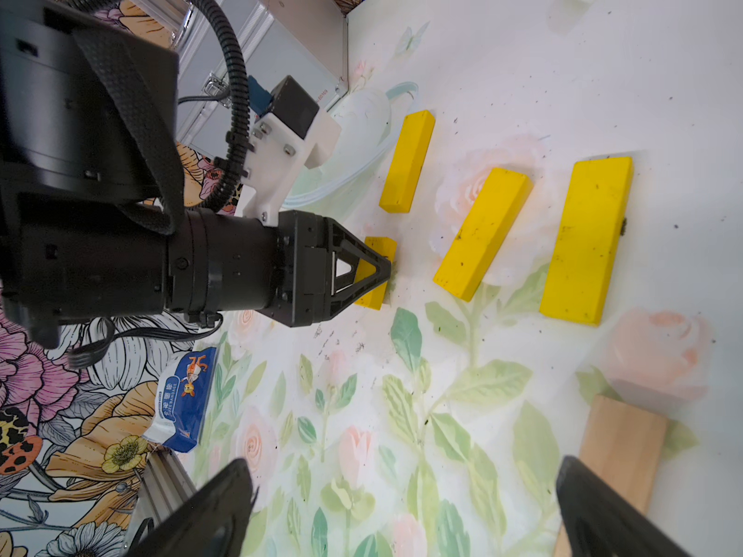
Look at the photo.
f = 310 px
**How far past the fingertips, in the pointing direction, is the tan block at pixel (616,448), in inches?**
approx. 1.6in

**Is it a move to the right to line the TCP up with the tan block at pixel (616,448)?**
yes

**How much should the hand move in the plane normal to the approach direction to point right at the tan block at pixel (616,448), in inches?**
right: 4.0in; down: 1.6in

